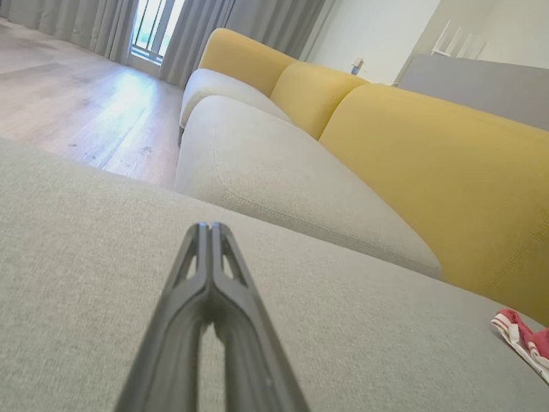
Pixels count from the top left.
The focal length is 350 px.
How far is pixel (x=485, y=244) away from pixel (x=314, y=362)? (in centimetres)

A string stretched from pixel (x=485, y=244) to pixel (x=314, y=362) would measure 68.9 centimetres.

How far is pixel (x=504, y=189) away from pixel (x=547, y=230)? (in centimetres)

A string stretched from pixel (x=504, y=189) to pixel (x=547, y=230) would measure 11.6 centimetres.

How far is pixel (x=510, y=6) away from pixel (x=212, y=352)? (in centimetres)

A string stretched from pixel (x=510, y=6) to pixel (x=212, y=352) would measure 215.9 centimetres.

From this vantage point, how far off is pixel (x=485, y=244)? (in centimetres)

In this image, the depth of pixel (x=485, y=244) is roughly 81.2 centimetres.

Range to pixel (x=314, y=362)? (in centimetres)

Pixel (x=314, y=362) lies at roughly 25.8 centimetres from the camera.

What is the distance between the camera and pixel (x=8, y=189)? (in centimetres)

Pixel (x=8, y=189) appears at a camera distance of 26.2 centimetres.

